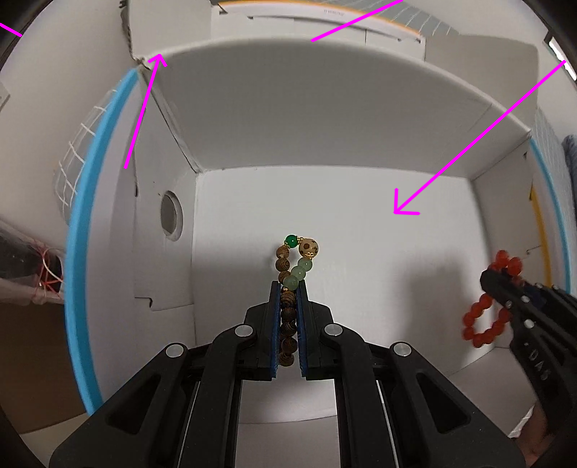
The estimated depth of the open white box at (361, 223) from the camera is seven inches.
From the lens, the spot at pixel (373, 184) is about eight inches away.
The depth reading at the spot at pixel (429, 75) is three inches.
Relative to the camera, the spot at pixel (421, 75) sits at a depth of three inches.
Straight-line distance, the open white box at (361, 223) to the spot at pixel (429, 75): five inches.
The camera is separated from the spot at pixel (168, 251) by five inches.
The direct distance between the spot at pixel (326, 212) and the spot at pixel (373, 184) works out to two inches.
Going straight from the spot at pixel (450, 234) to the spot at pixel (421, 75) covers six inches.
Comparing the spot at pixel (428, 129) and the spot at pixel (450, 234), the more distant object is the spot at pixel (450, 234).
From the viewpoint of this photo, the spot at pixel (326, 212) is seven inches away.
